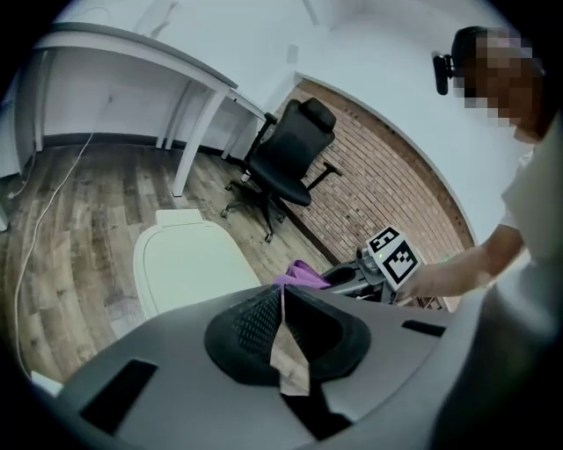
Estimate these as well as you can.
Q: From the camera's point of view, is the spot at column 245, row 225 or the spot at column 256, row 159 farther away?
A: The spot at column 245, row 225.
Q: Camera-to-spot at column 199, row 316 range?
A: 52 millimetres.
Q: Give the 3D distance separating the spot at column 315, row 240 and the spot at column 359, row 194.
A: 663 millimetres.
Q: Quick one: depth of the spot at column 359, row 194?
A: 1166 millimetres.
Q: Next, the distance between the spot at column 245, row 225 and the spot at column 199, row 316.
A: 975 millimetres.
